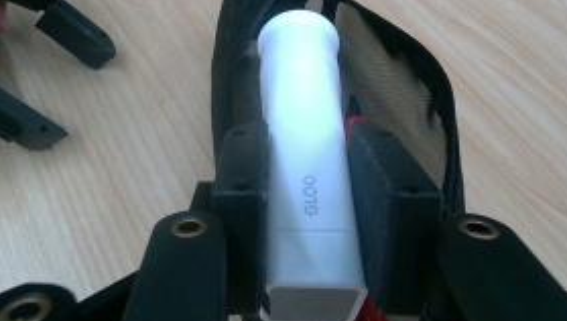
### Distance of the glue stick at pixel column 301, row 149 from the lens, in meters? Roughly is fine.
Looks like 0.10 m.

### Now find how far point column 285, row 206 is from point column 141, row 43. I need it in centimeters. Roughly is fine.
~21 cm

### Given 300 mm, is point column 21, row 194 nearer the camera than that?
Yep

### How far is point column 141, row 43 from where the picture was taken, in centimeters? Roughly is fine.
I'd estimate 27 cm.

